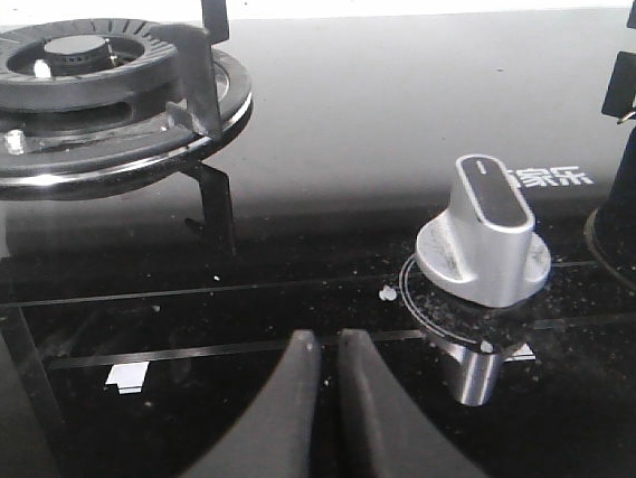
range to point <182, 146> (centimetres):
26.5
range to point <115, 420> (centimetres):
15.1
range to point <203, 334> (centimetres):
17.5
range to point <96, 449> (centimetres):
14.4
